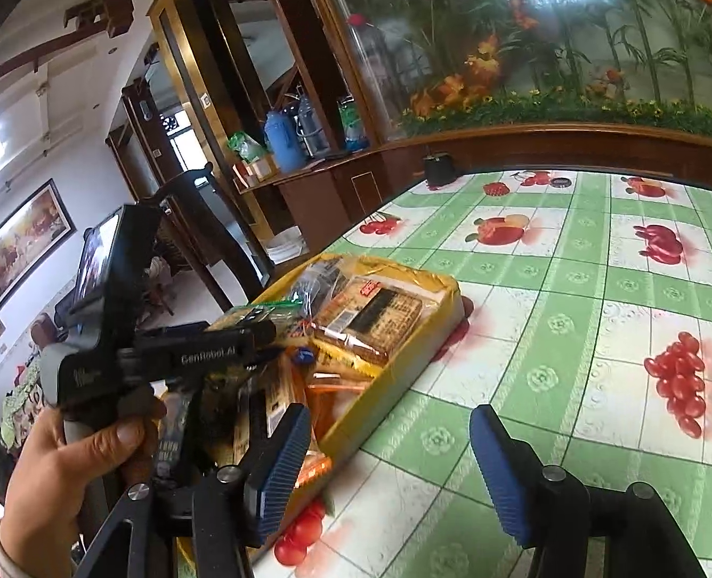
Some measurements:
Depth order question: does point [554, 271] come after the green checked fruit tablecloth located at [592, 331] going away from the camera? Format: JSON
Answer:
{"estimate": true}
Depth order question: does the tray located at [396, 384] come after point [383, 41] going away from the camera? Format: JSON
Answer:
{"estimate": false}
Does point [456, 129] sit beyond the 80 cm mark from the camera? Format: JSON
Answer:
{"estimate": true}
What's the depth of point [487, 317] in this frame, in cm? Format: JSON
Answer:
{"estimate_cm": 26.2}
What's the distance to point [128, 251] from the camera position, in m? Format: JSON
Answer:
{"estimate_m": 0.147}
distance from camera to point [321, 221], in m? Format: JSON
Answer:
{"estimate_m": 1.686}
